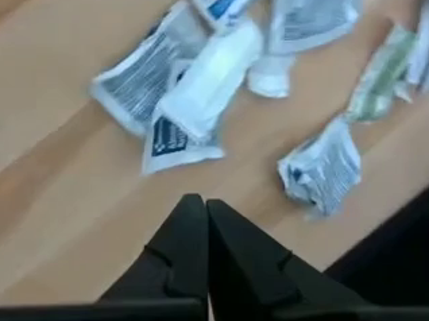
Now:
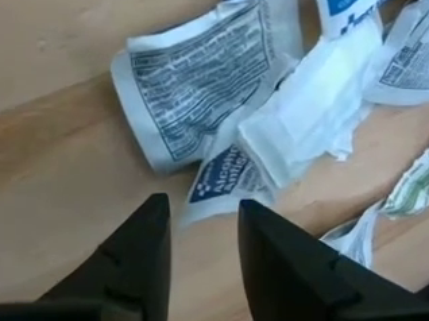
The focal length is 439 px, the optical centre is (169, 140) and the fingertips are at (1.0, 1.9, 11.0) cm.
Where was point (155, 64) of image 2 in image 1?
[118, 83]
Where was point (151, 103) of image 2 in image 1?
[124, 103]
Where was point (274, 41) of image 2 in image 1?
[188, 47]
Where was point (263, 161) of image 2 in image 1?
[183, 123]
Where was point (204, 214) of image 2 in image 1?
[169, 164]
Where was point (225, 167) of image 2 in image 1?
[173, 132]
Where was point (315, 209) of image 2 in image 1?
[283, 134]
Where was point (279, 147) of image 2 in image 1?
[192, 112]
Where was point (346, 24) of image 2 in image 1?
[228, 21]
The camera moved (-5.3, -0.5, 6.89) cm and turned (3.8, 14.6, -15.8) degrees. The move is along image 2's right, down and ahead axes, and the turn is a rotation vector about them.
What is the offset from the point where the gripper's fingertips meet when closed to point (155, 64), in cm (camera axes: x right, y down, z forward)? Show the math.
Same point in image 1: (118, 83)
Lens distortion: small
Corrected for the turn = (118, 83) rotated by (-3.8, -14.6, 15.8) degrees = (16, 81)
Parallax in x = 16 - 155 = -139 px
Pixels from centre = 16 - 169 = -153 px
Depth = (focal length × move right - pixels from centre × move ahead) / parallax = (439 × (-5.3) - (-153) × 6.89) / (-139) = (-2326.7 - (-1054.17)) / (-139) = -1272.53 / (-139) = 9.2 cm
Right of the camera = (x - centre x) × depth / focal length = (155 - 169) × 9.2 / 439 = -0.3 cm
Down from the camera = (y - centre y) × depth / focal length = (64 - 140) × 9.2 / 439 = -1.6 cm
Offset = (right, down, depth) - fingertips = (-0.3, -1.6, 9.2) - (1.0, 1.9, 11.0) = (-1.3, -3.5, -1.8) cm
Would closing now pinch that exact spot? no
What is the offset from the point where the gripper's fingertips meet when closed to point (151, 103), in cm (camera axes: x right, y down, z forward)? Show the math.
Same point in image 1: (124, 103)
Lens distortion: small
Corrected for the turn = (124, 103) rotated by (-3.8, -14.6, 15.8) degrees = (16, 103)
Parallax in x = 16 - 151 = -135 px
Pixels from centre = 16 - 169 = -153 px
Depth = (focal length × move right - pixels from centre × move ahead) / parallax = (439 × (-5.3) - (-153) × 6.89) / (-135) = (-2326.7 - (-1054.17)) / (-135) = -1272.53 / (-135) = 9.4 cm
Right of the camera = (x - centre x) × depth / focal length = (151 - 169) × 9.4 / 439 = -0.4 cm
Down from the camera = (y - centre y) × depth / focal length = (103 - 140) × 9.4 / 439 = -0.8 cm
Offset = (right, down, depth) - fingertips = (-0.4, -0.8, 9.4) - (1.0, 1.9, 11.0) = (-1.4, -2.7, -1.6) cm
Would closing now pinch that exact spot? no
